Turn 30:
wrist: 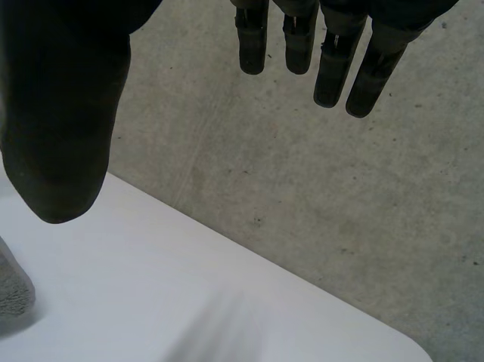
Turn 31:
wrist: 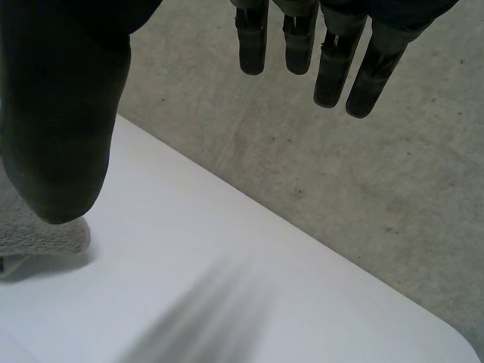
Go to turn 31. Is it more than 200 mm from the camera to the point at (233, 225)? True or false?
True.
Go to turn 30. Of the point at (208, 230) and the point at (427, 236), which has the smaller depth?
The point at (427, 236).
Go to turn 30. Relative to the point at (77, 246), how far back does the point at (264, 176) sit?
Just about 216 mm.
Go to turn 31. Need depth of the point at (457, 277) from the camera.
595 mm or so.
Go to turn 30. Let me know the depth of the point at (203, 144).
Maybe 721 mm.
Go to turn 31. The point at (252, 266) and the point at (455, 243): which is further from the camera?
That's the point at (455, 243).
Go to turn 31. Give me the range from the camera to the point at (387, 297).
It's 598 mm away.
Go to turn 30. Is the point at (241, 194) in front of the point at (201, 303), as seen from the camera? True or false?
False.
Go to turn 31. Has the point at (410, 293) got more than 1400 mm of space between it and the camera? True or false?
False.
